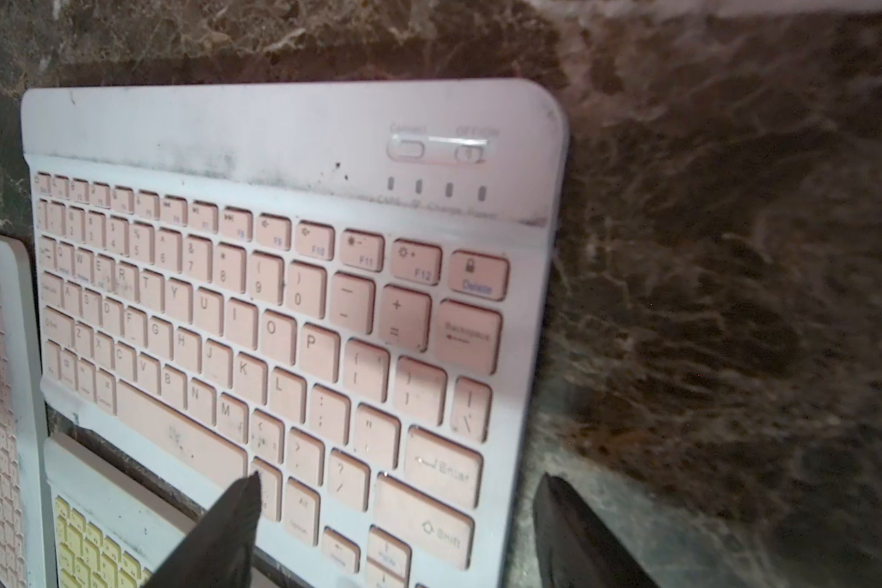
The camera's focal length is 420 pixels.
(1) Fingertips to the yellow keyboard @ <104, 576>, what's the distance? Give it in centimetres. Return JSON.
Solution: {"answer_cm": 24.0}
